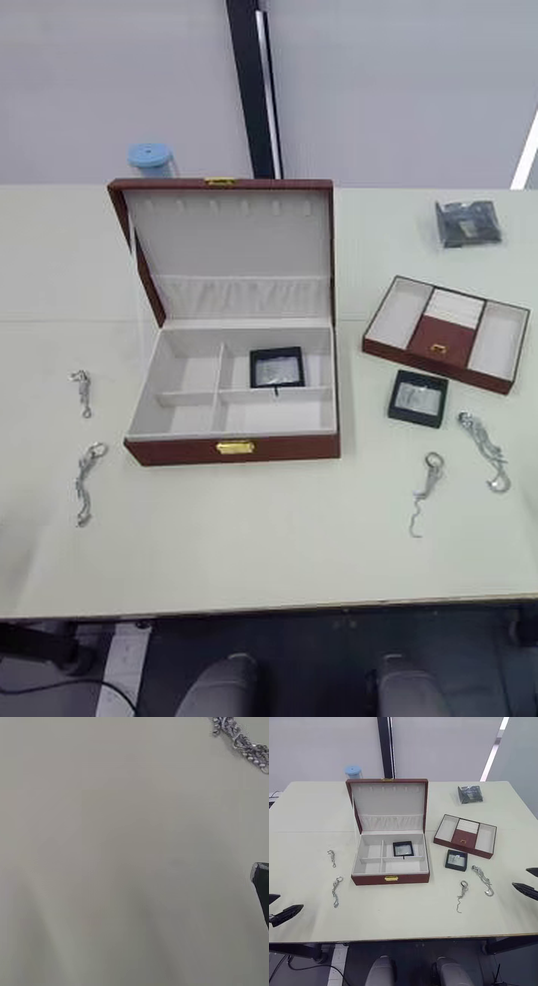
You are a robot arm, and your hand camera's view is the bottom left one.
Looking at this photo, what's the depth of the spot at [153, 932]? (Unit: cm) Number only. 13.8
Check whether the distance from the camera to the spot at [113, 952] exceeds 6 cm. Yes.
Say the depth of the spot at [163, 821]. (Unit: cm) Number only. 15.3
